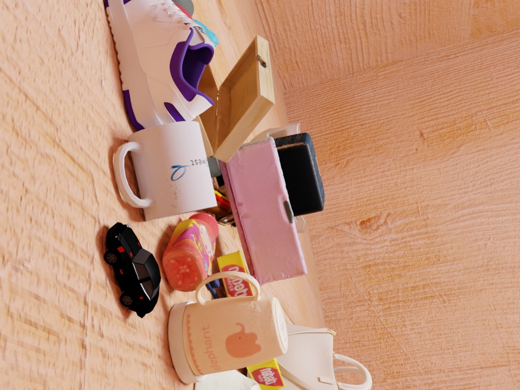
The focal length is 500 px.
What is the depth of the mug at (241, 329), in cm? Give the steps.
Opposite edges: (183, 327), (286, 327)
Actual size ≈ 11.8 cm
Size in the image = 286 − 183 = 103 px
Distance from the camera = focal length × actual size ÷ size in the image = 500 × 11.8 ÷ 103 = 57.3 cm
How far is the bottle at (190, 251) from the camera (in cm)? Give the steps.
Opposite edges: (198, 212), (182, 291)
Actual size ≈ 10.3 cm
Size in the image = √((198 − 182)² + (291 − 212)²) = 81 px
Distance from the camera = focal length × actual size ÷ size in the image = 500 × 10.3 ÷ 81 = 63.6 cm
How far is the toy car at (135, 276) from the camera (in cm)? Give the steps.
Opposite edges: (116, 223), (150, 312)
Actual size ≈ 9.0 cm
Size in the image = √((150 − 116)² + (312 − 223)²) = 95 px
Distance from the camera = focal length × actual size ÷ size in the image = 500 × 9.0 ÷ 95 = 47.4 cm
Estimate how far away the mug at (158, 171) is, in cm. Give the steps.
Opposite edges: (115, 182), (207, 161)
Actual size ≈ 10.5 cm
Size in the image = √((207 − 115)² + (182 − 161)²) = 94 px
Distance from the camera = focal length × actual size ÷ size in the image = 500 × 10.5 ÷ 94 = 55.9 cm
